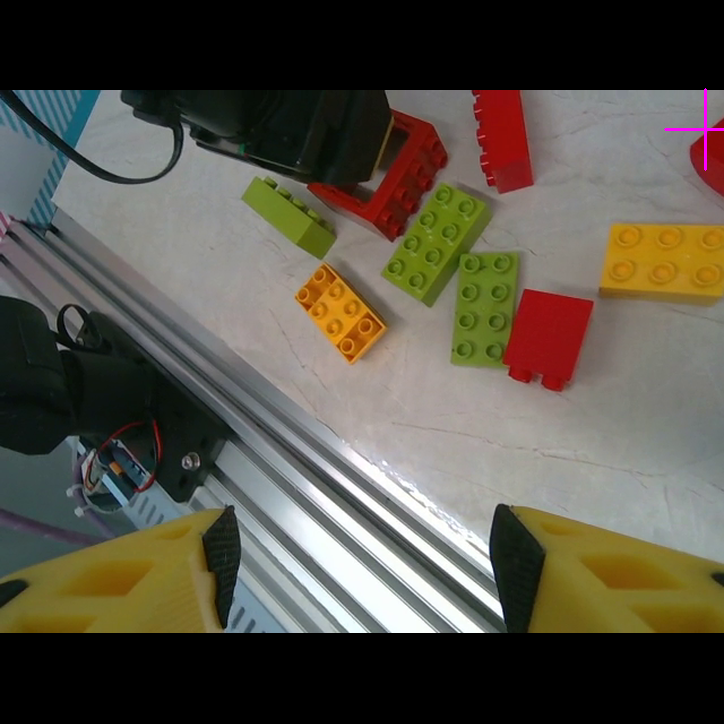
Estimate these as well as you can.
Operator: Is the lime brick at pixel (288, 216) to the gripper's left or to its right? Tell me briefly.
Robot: Easy: left.
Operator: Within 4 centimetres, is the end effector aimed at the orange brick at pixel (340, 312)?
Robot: yes
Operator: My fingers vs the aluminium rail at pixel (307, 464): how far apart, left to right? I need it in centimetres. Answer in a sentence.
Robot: My estimate is 3.5 centimetres to the left.
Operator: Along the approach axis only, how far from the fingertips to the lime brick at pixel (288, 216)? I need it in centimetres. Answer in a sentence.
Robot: The lime brick at pixel (288, 216) is 22.8 centimetres ahead.
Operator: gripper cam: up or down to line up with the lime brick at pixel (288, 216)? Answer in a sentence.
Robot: Move up in the image.
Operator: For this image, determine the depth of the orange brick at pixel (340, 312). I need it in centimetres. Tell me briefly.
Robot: About 27.2 centimetres from the camera.
